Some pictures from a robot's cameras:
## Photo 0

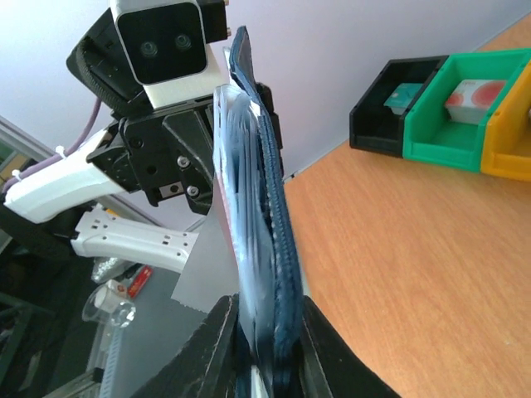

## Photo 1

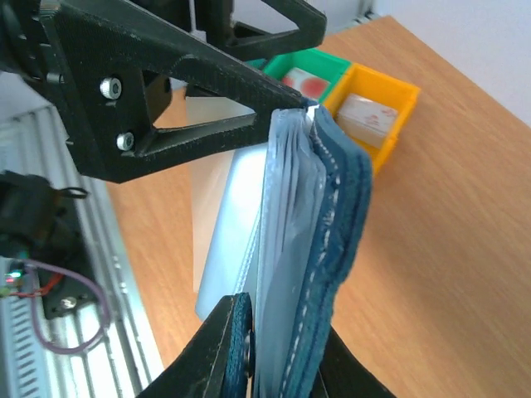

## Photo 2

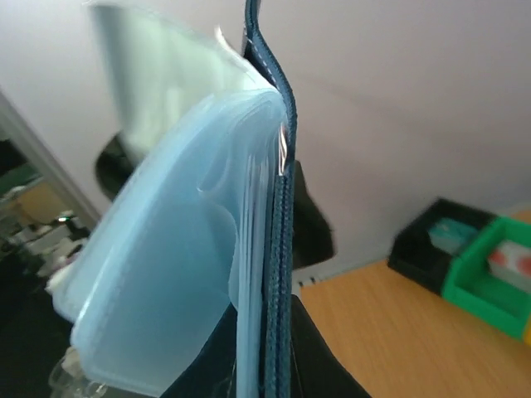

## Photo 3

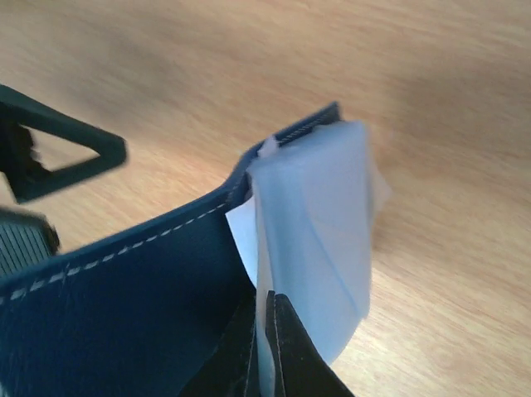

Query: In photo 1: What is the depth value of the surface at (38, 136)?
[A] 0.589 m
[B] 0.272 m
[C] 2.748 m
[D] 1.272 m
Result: A
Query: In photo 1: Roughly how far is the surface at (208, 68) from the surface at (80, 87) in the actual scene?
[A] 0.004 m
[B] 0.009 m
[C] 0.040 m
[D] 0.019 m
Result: C
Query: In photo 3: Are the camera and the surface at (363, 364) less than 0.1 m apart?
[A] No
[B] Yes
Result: A
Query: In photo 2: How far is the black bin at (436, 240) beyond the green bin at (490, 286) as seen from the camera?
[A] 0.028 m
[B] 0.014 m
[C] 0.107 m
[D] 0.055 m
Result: C
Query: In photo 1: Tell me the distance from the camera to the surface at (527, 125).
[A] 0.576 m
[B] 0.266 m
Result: A
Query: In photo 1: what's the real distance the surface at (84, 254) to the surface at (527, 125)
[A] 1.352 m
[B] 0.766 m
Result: B
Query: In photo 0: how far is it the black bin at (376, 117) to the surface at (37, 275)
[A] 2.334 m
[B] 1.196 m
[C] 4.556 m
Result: C
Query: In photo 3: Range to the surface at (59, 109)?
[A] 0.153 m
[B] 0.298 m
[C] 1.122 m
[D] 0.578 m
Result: B
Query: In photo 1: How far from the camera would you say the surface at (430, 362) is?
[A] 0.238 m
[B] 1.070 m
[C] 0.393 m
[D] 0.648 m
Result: C
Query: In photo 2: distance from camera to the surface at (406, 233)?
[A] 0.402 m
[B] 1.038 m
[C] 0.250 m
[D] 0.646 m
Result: D
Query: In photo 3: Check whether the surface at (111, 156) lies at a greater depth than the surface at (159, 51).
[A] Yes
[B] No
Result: B
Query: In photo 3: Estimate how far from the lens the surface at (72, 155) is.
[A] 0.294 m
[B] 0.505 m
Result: A
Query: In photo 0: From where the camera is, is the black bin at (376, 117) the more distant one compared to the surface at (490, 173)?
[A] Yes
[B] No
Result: A
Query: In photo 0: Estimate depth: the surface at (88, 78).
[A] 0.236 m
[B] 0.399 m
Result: A
